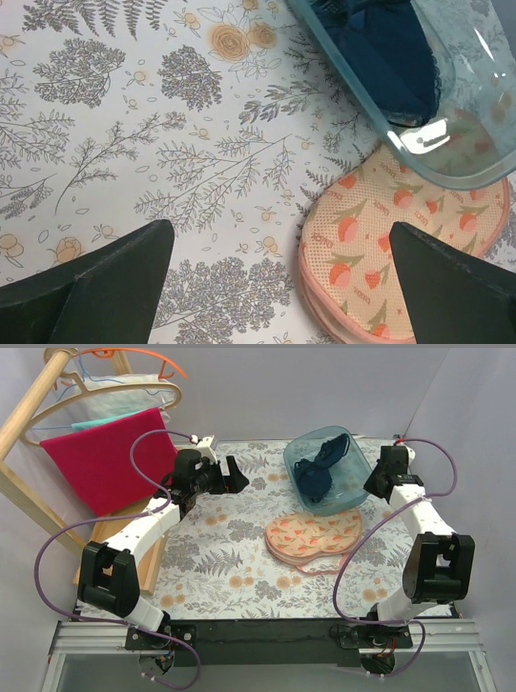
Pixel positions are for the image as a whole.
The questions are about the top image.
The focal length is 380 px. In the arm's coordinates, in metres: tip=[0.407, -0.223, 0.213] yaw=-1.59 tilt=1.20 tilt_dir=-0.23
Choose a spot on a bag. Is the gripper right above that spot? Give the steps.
Bag: pixel (354, 247)
Where the gripper would land: (173, 258)
Gap right in the image ≈ 0.164 m
Gap up in the image ≈ 0.016 m
Image right, in the arm's axes = (cos(yaw), sin(yaw)) = (cos(-1.59), sin(-1.59)) = (-0.019, -1.000)
Image up, in the arm's axes = (-sin(yaw), cos(yaw)) = (1.000, -0.019)
Move = gap right × image right + gap up × image up = 0.164 × (-0.019, -1.000) + 0.016 × (1.000, -0.019) = (0.013, -0.164) m
New position = tip + move = (0.407, -0.223) + (0.013, -0.164) = (0.420, -0.387) m
Distance to move = √(0.013² + (-0.164)²) = 0.165 m
Lined up (within 0.02 m)? 0.165 ≥ 0.02, so no
